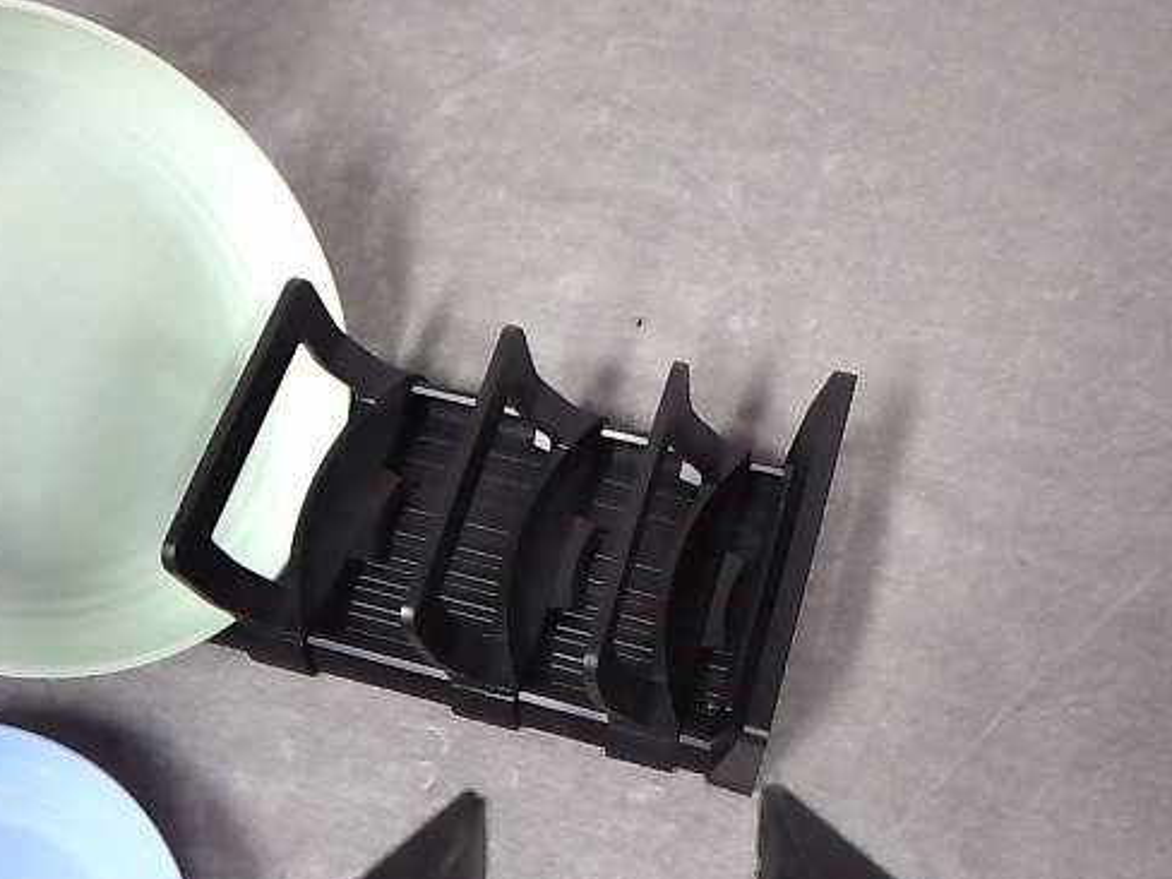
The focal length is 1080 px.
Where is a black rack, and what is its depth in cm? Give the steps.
Position in the image: (510, 558)
Opposite edges: (215, 433), (804, 585)
Size in the image = sqrt((804 - 215)^2 + (585 - 433)^2) = 608 px
Physical size ≈ 18.3 cm
Depth = focal length * physical size / size in the image = 1080 * 18.3 / 608 = 32.5 cm
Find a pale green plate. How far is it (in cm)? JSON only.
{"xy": [73, 243], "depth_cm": 35.5}
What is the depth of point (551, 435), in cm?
37.9
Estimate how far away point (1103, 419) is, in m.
0.40
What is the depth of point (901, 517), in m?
0.39
